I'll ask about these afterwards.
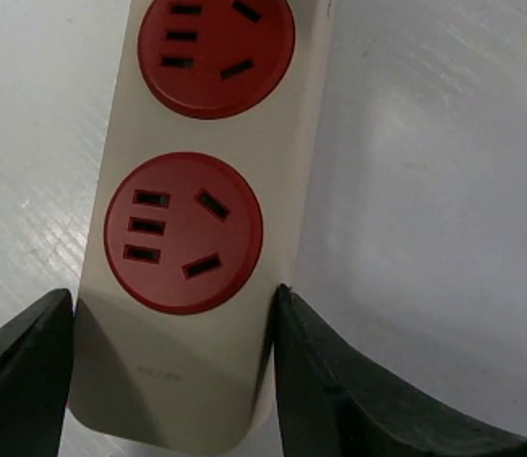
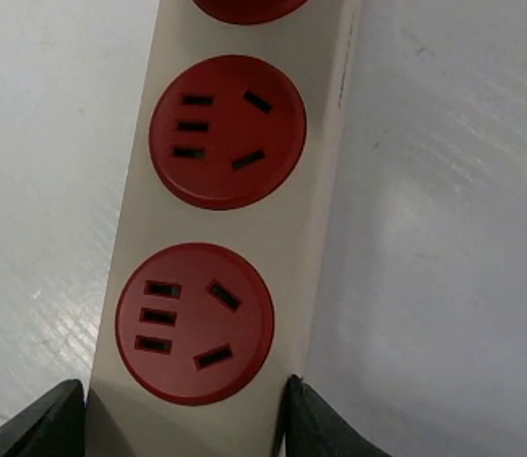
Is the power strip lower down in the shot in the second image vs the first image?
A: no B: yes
B: yes
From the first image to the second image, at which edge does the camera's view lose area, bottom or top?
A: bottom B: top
A: bottom
